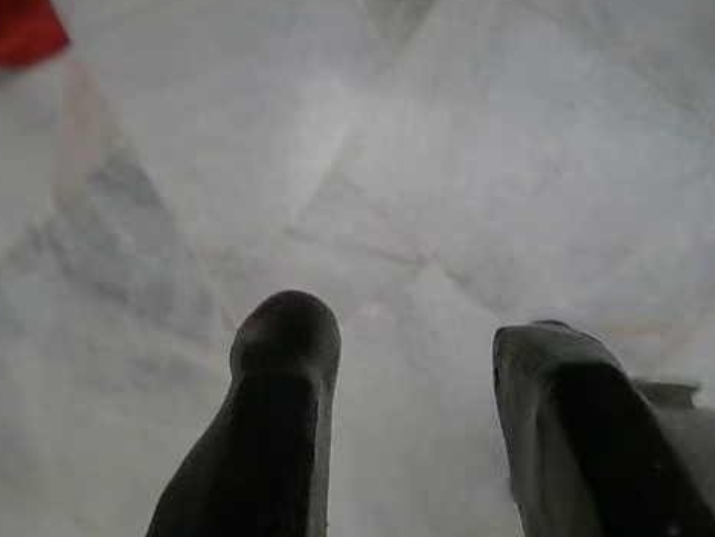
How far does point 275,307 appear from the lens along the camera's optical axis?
0.307 feet

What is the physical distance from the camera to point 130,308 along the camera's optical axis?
2.111 ft

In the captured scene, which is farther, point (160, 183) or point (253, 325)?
point (160, 183)

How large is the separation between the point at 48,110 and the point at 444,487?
0.56 meters

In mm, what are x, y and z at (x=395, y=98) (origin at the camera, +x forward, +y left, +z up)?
(626, -38, 168)

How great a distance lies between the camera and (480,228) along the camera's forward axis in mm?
615

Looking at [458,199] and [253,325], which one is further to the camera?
[458,199]

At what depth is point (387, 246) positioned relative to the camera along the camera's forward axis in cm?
62.2

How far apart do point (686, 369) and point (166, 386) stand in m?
0.52

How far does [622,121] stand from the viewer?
0.61m

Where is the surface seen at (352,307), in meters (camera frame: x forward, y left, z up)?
(0.623, 0.005, -0.040)

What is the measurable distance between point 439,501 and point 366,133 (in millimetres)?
377

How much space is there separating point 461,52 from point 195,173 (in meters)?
0.29

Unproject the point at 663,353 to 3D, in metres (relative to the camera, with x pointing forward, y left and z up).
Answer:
(0.596, -0.302, -0.083)

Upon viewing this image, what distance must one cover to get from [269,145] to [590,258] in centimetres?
34.0

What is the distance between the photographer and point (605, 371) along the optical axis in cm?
7.2

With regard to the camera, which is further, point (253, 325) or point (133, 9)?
point (133, 9)

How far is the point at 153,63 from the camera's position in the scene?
647 millimetres

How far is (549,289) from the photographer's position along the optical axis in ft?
1.99

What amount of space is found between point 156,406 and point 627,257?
0.50 m

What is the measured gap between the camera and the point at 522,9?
0.62 meters
